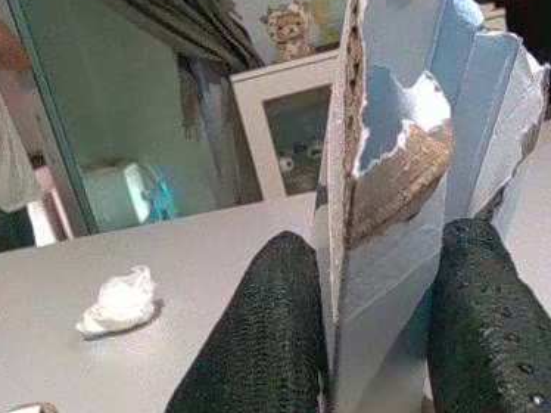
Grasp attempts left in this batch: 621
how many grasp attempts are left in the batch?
There are 621 grasp attempts left in the batch.
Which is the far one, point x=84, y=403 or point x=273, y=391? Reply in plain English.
Checking point x=84, y=403 against point x=273, y=391, the farther from the camera turns out to be point x=84, y=403.
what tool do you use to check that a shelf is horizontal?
a spirit level
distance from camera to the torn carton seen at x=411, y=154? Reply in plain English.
The picture puts the torn carton seen at x=411, y=154 at a depth of 6.5 cm.
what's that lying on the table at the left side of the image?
a crumpled white wad
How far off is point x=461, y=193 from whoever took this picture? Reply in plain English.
The distance between the lens and point x=461, y=193 is 9.6 cm.
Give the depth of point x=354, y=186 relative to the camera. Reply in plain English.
Point x=354, y=186 is at a depth of 6.4 cm.
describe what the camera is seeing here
Two dark textured gripper fingers are around a torn, light blue and white piece of cardboard above a pale tabletop, with a crumpled white wad to the left and a cabinet behind.
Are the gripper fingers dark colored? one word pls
Yes
